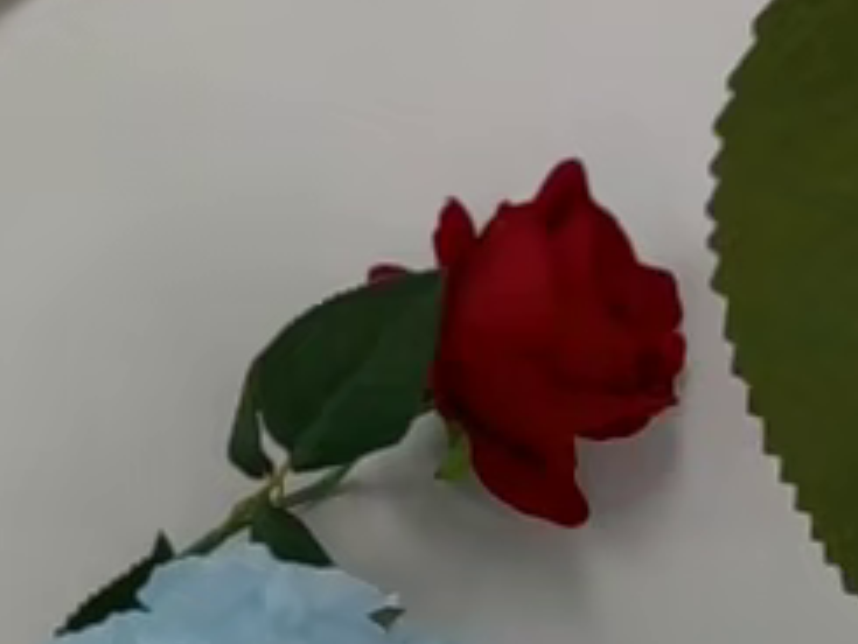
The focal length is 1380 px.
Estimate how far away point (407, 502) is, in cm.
41.8
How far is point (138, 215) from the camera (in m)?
0.531
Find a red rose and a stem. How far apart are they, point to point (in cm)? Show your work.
Red rose: at (551, 323), depth ≈ 36.1 cm
Stem: at (236, 519), depth ≈ 43.1 cm
Difference in the image plane ≈ 11.3 cm
Depth difference = 43.1 − 36.1 = 7.0 cm
Distance = √(difference in the image plane² + depth difference²) = √(11.3² + 7.0²) = 13.3 cm
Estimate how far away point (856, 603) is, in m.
0.351
